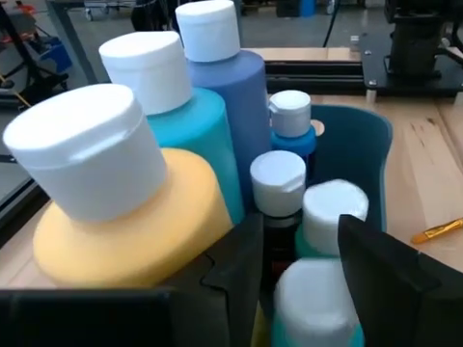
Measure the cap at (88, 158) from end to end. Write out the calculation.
Real size ≈ 3.1 cm
Edge pixels: (58, 95), (116, 216)
Size in the image = √((116 − 58)² + (216 − 95)²) = 134 px
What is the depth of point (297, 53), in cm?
53.2
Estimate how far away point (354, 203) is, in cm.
11.7
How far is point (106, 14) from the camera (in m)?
3.914
